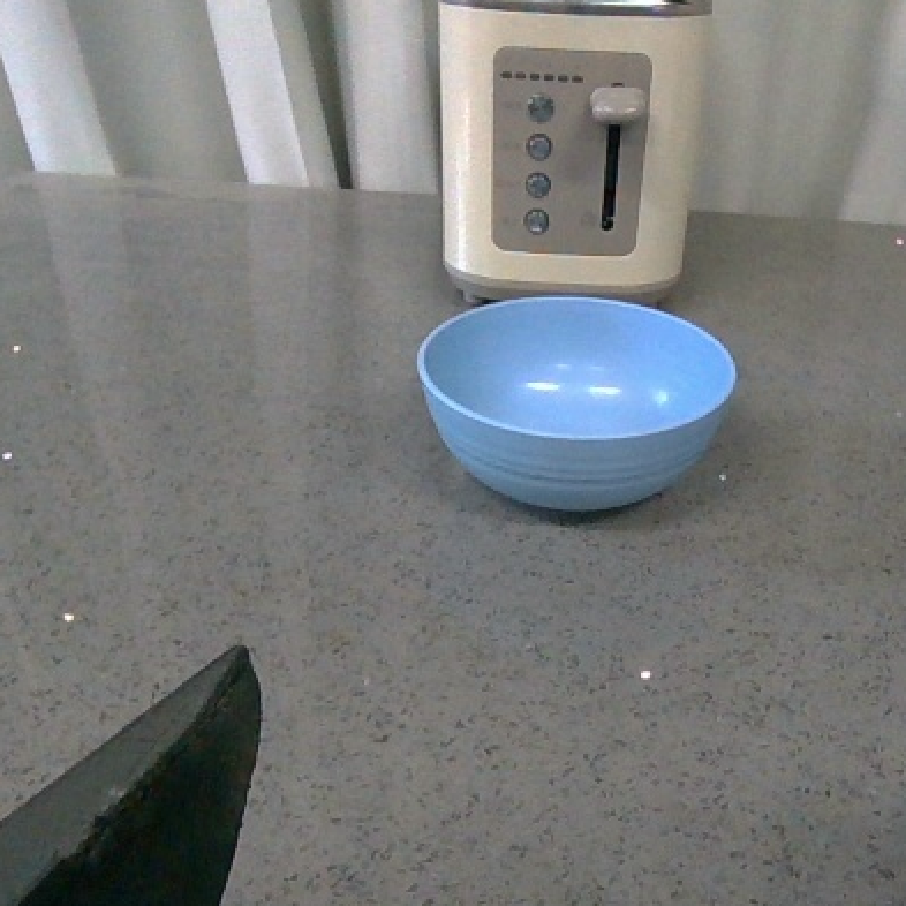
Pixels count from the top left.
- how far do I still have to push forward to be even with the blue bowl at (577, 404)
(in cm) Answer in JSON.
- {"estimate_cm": 33.6}
